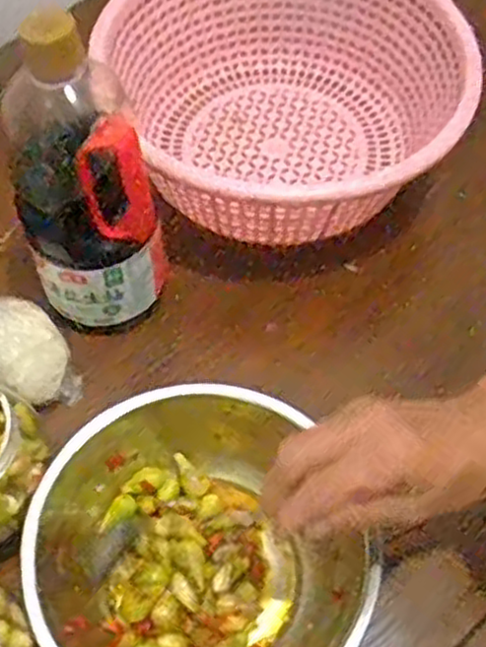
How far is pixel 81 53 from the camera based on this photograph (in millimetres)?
461

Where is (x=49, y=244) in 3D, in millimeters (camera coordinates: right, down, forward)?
(-137, -55, 539)

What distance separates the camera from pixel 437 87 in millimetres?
689

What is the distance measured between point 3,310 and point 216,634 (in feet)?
0.899

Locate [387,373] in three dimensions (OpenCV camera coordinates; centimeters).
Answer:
(11.6, 4.1, 62.6)

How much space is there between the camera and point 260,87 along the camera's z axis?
2.537 feet

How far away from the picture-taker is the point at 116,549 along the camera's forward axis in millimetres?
519

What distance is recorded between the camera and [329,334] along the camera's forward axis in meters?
0.649

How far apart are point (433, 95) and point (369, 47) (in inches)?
3.82

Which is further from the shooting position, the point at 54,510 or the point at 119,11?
the point at 119,11

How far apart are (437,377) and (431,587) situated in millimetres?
171

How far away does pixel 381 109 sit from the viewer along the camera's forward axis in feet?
2.467

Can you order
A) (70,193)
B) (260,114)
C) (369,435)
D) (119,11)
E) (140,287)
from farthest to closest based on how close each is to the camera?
(260,114)
(119,11)
(140,287)
(70,193)
(369,435)

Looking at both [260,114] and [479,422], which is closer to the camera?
[479,422]

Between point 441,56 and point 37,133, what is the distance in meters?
0.373

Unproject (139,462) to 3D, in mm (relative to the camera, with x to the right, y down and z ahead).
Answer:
(-75, 100, 545)

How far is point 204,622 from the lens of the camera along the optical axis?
0.490 meters

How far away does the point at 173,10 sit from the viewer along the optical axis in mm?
721

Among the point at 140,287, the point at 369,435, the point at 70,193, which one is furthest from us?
the point at 140,287

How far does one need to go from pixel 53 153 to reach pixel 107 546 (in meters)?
0.266

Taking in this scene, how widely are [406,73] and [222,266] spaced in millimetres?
250

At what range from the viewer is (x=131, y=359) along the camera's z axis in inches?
24.78

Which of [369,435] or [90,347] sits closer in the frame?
[369,435]
